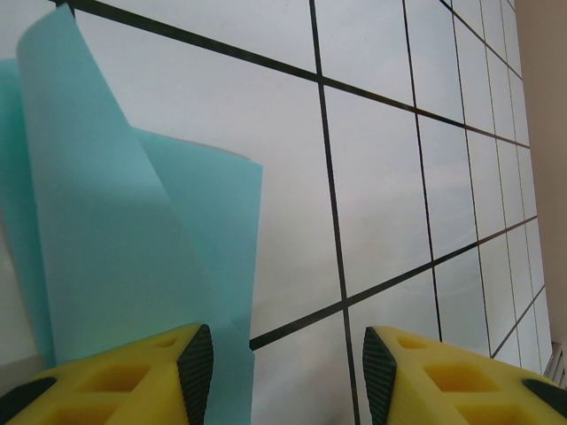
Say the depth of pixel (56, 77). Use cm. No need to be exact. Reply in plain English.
From the lens, pixel (56, 77) is about 8 cm away.
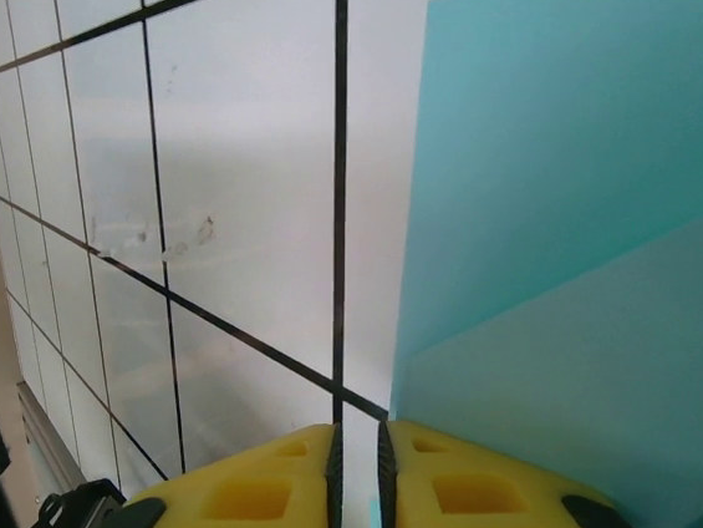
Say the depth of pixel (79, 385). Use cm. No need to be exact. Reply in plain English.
From the lens, pixel (79, 385) is about 34 cm away.
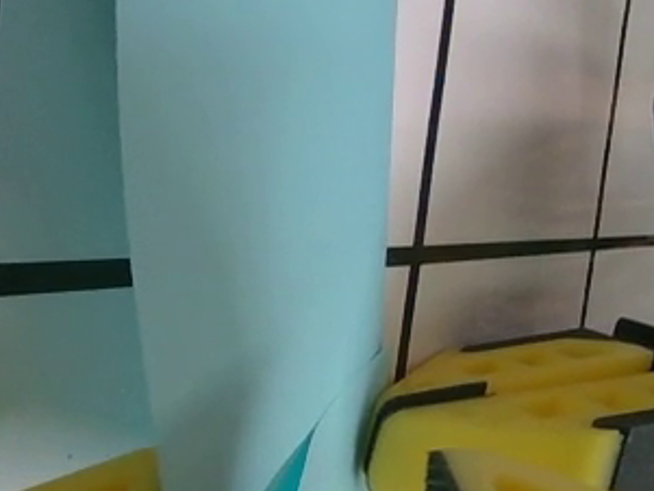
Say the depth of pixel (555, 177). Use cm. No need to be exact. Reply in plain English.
From the lens, pixel (555, 177) is about 23 cm away.
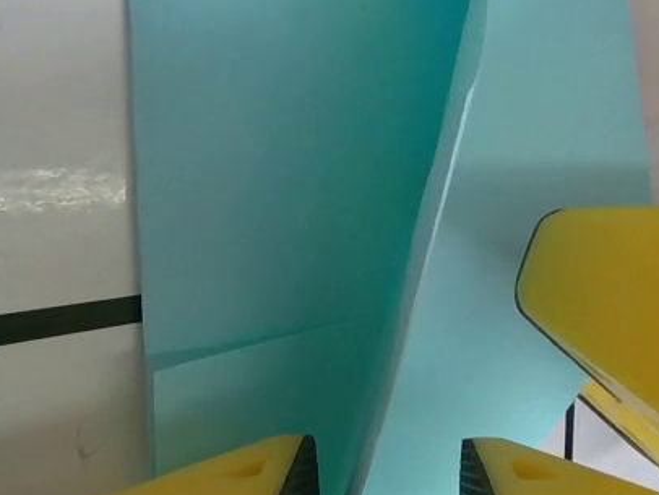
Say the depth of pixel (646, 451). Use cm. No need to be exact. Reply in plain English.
From the lens, pixel (646, 451) is about 13 cm away.
